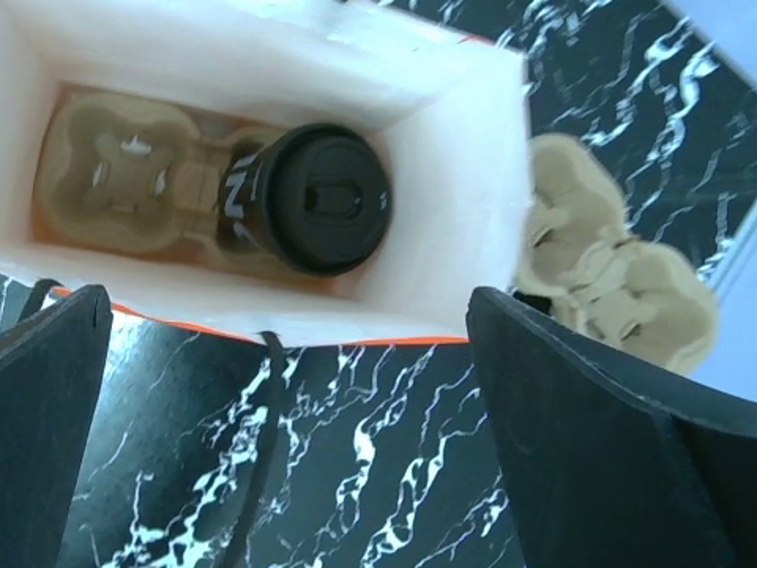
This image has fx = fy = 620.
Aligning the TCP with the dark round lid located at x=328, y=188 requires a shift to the right.
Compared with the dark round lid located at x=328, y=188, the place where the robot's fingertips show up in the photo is lower.
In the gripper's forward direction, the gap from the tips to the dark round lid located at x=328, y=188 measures 0.16 metres.
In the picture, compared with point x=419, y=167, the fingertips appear lower.
